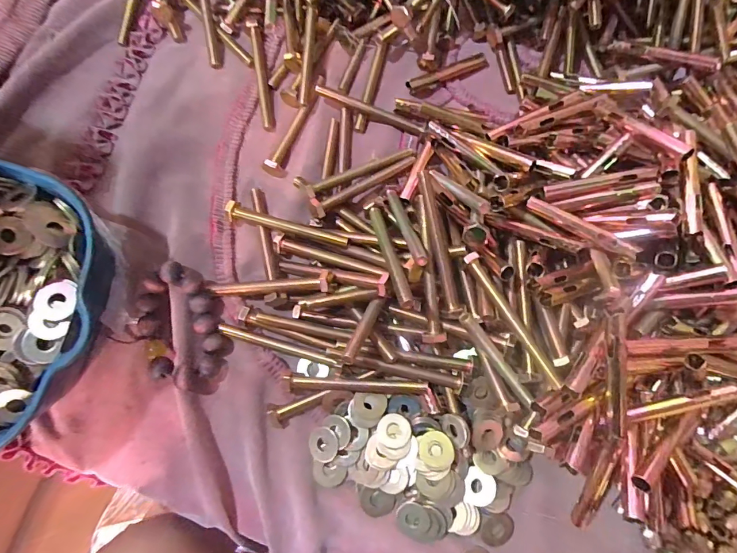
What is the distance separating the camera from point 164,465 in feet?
1.042

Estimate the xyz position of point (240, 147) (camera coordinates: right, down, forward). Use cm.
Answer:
(-11.2, -11.3, 37.2)

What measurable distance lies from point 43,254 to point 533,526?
39.5 centimetres

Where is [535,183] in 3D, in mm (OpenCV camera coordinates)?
(137, -76, 347)

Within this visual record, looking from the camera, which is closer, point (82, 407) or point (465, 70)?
point (82, 407)

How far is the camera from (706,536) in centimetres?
30.2

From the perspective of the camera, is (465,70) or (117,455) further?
(465,70)

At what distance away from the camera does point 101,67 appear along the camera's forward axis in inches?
15.05

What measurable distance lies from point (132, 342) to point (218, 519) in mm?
147

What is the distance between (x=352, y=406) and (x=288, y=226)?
0.486 feet

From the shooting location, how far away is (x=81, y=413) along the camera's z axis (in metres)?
0.320

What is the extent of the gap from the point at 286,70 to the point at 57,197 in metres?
0.219

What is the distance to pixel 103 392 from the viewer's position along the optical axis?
1.052 ft

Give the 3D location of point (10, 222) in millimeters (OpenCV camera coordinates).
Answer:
(-239, -36, 283)

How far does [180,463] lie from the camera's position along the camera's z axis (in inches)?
12.44

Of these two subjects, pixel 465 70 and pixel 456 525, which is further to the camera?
pixel 465 70

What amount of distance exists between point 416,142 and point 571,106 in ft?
0.425

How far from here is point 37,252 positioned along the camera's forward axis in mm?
287

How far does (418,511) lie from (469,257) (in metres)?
0.187

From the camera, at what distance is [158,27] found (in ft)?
1.300

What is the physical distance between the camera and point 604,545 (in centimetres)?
30.5
